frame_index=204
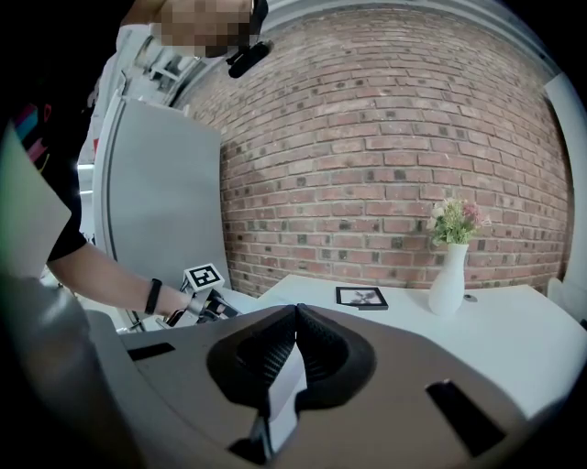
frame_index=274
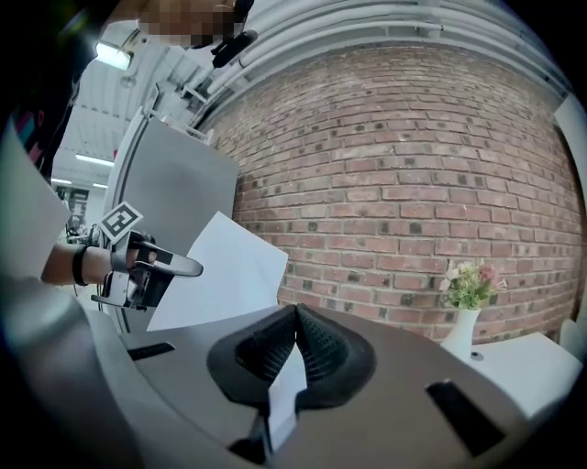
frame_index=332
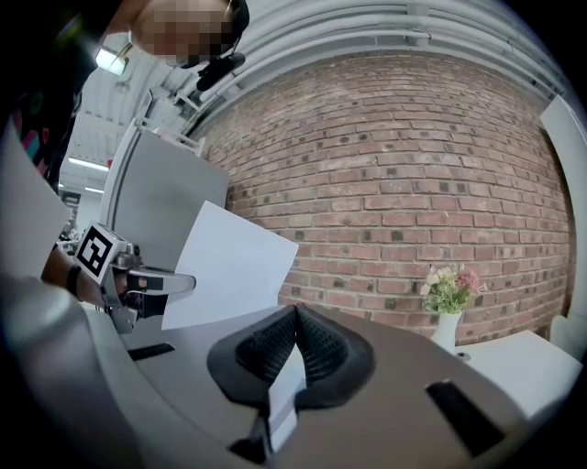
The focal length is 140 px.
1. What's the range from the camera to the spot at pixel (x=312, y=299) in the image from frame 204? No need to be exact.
44 cm
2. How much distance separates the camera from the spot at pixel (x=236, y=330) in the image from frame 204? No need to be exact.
6 cm
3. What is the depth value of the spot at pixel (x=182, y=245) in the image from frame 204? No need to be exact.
51 cm
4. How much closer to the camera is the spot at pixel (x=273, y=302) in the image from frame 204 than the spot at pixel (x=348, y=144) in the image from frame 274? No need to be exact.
8 cm
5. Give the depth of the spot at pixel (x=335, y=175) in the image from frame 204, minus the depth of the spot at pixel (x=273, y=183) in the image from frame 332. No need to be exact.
-18 cm
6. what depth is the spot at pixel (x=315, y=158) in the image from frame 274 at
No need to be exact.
57 cm
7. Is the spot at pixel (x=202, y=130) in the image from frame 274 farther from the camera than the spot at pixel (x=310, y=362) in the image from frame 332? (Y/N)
Y
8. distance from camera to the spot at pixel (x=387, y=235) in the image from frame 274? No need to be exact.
43 cm
